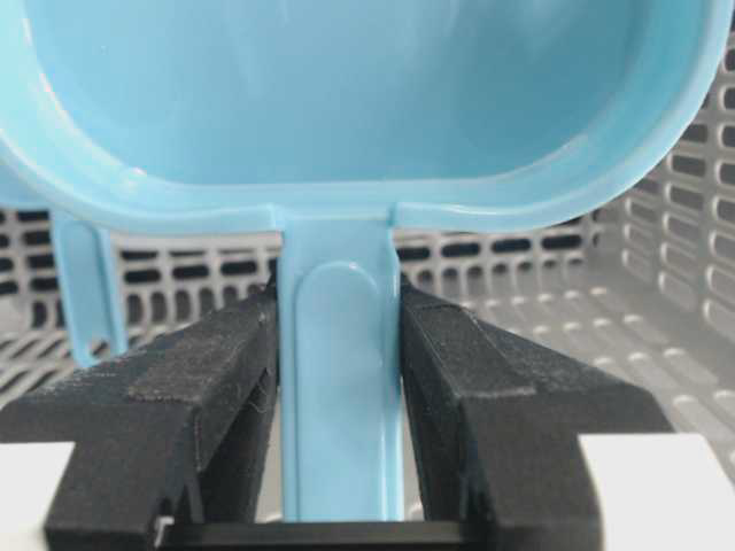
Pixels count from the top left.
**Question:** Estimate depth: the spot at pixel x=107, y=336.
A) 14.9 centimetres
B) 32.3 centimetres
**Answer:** B

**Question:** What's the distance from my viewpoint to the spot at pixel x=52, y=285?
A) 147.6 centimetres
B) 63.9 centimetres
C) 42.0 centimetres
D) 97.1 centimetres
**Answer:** C

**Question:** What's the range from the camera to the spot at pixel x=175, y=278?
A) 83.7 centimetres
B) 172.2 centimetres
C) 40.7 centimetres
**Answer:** C

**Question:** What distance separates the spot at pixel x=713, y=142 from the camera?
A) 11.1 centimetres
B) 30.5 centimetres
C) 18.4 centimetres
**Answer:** B

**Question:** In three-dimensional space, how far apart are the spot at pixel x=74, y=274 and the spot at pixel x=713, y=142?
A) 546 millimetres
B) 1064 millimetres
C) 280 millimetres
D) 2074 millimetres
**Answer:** C

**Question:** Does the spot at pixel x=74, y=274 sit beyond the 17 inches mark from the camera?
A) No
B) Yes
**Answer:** A

